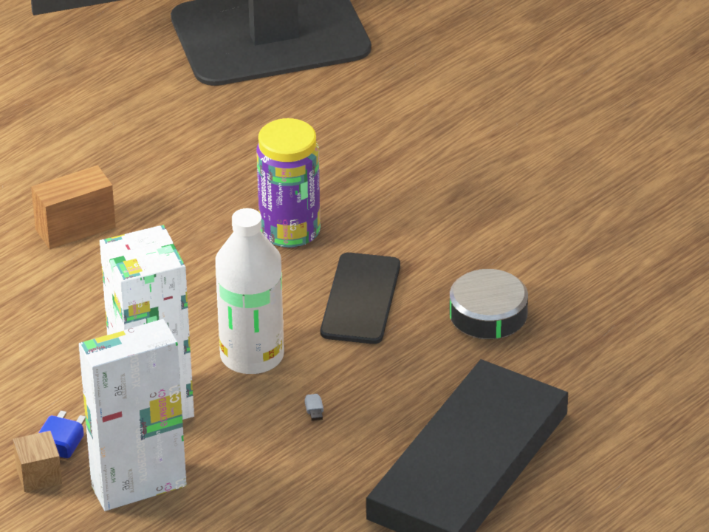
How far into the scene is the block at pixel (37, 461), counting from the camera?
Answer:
In this image, the depth of the block at pixel (37, 461) is roughly 3.09 meters.
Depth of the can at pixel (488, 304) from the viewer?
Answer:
The can at pixel (488, 304) has a depth from the camera of 3.27 meters.
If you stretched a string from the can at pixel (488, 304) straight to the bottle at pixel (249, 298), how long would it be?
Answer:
Straight-line distance, the can at pixel (488, 304) to the bottle at pixel (249, 298): 0.27 meters.
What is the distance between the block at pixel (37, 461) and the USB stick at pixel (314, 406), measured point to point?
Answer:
Straight-line distance, the block at pixel (37, 461) to the USB stick at pixel (314, 406): 0.30 meters.
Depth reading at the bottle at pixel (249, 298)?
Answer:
Along the camera's viewing axis, the bottle at pixel (249, 298) is 3.17 meters out.
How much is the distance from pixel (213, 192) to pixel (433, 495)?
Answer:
Pixel (213, 192) and pixel (433, 495) are 0.58 meters apart.
